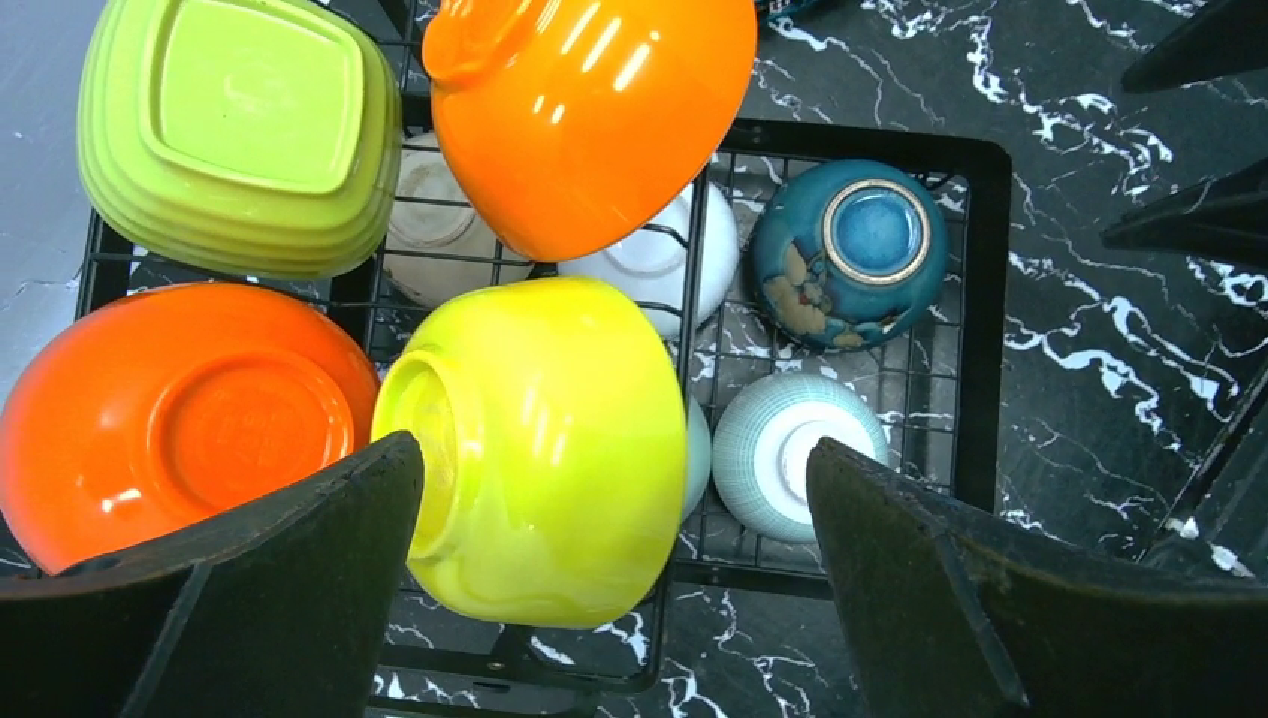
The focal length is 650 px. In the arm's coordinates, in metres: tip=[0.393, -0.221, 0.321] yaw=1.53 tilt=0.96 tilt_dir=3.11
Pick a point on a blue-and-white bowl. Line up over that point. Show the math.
Blue-and-white bowl: at (794, 407)
Spot straight below the gripper: (613, 440)
Error right in the image ≈ 0.101 m
Error up in the image ≈ 0.012 m
Image right, in the arm's axes = (cos(yaw), sin(yaw)) = (cos(1.53), sin(1.53)) = (0.041, 0.999)
Image up, in the arm's axes = (-sin(yaw), cos(yaw)) = (-0.999, 0.041)
Move = error right × image right + error up × image up = 0.101 × (0.041, 0.999) + 0.012 × (-0.999, 0.041) = (-0.008, 0.101) m
Goal = tip + move = (0.393, -0.221) + (-0.008, 0.101) = (0.385, -0.120) m
Length of the move = √((-0.008)² + 0.101²) = 0.101 m
Lined up before the move (within 0.02 m)? 0.101 ≥ 0.02, so no
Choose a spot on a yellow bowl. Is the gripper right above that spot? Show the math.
Yellow bowl: at (530, 385)
Spot straight below the gripper: (613, 440)
Error right in the image ≈ -0.022 m
Error up in the image ≈ 0.013 m
Image right, in the arm's axes = (cos(yaw), sin(yaw)) = (cos(1.53), sin(1.53)) = (0.041, 0.999)
Image up, in the arm's axes = (-sin(yaw), cos(yaw)) = (-0.999, 0.041)
Move = error right × image right + error up × image up = -0.022 × (0.041, 0.999) + 0.013 × (-0.999, 0.041) = (-0.014, -0.021) m
Goal = tip + move = (0.393, -0.221) + (-0.014, -0.021) = (0.379, -0.242) m
Length of the move = √((-0.014)² + (-0.021)²) = 0.025 m
Lined up (within 0.02 m)? 0.025 ≥ 0.02, so no
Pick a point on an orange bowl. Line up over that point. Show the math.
Orange bowl: at (192, 400)
Spot straight below the gripper: (613, 440)
Error right in the image ≈ -0.113 m
Error up in the image ≈ 0.010 m
Image right, in the arm's axes = (cos(yaw), sin(yaw)) = (cos(1.53), sin(1.53)) = (0.041, 0.999)
Image up, in the arm's axes = (-sin(yaw), cos(yaw)) = (-0.999, 0.041)
Move = error right × image right + error up × image up = -0.113 × (0.041, 0.999) + 0.010 × (-0.999, 0.041) = (-0.015, -0.112) m
Goal = tip + move = (0.393, -0.221) + (-0.015, -0.112) = (0.378, -0.333) m
Length of the move = √((-0.015)² + (-0.112)²) = 0.113 m
Lined up before the move (within 0.02 m)? 0.113 ≥ 0.02, so no
